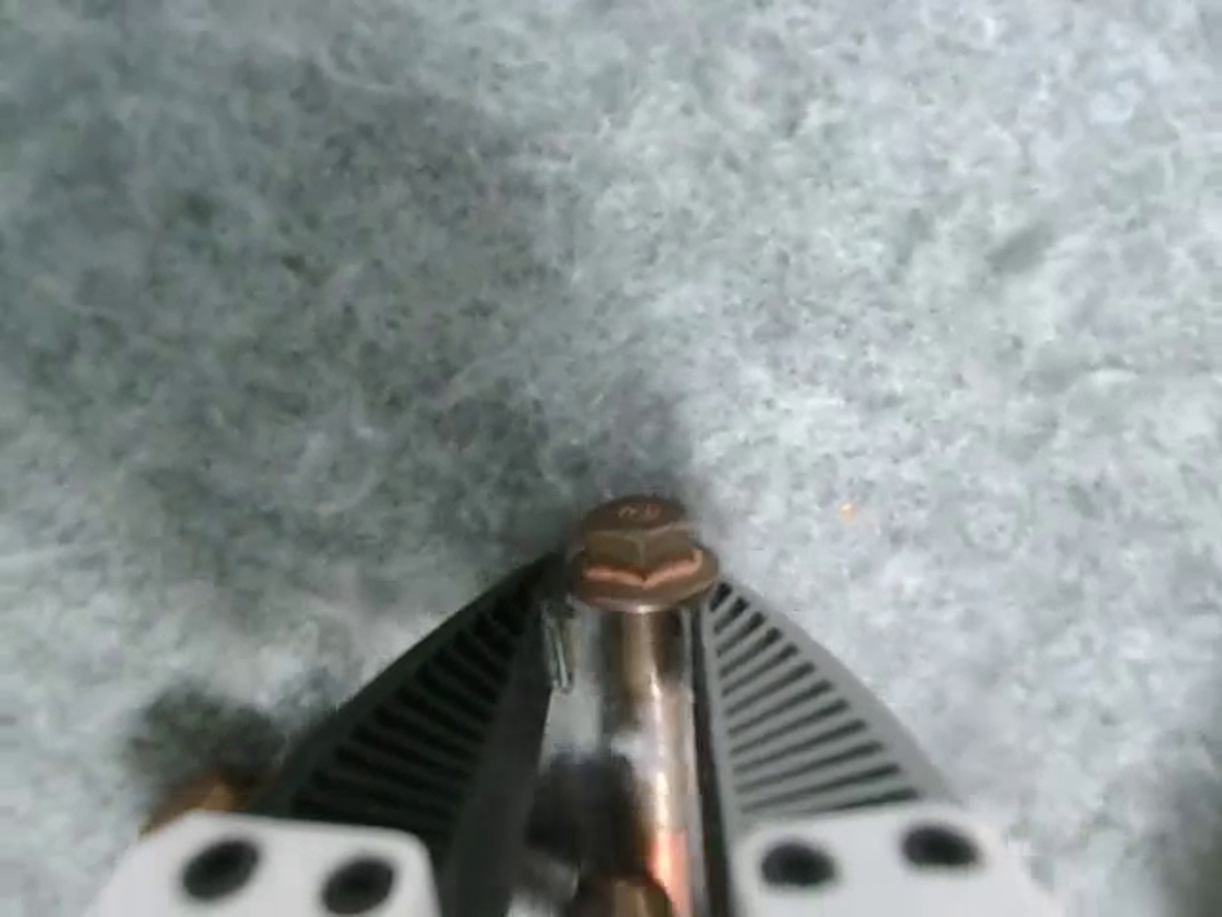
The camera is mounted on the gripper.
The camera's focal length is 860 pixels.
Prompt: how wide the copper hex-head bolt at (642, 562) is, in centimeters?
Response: 1.8 centimeters

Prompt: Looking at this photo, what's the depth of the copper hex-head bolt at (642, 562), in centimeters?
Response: 10.7 centimeters

